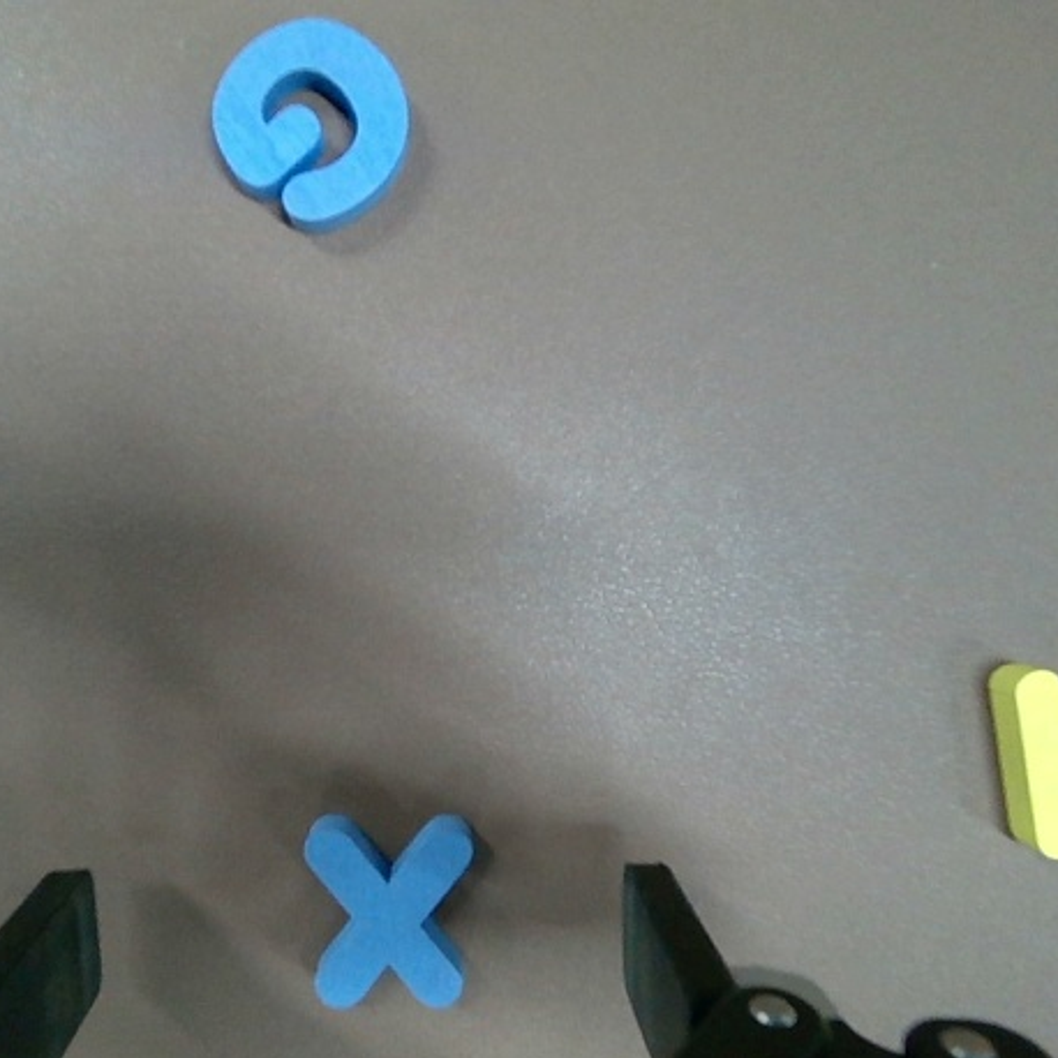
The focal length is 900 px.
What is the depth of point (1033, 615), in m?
0.158
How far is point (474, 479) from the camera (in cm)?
15.6
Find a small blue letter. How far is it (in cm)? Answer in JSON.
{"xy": [306, 56], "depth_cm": 14.6}
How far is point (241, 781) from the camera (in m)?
0.156
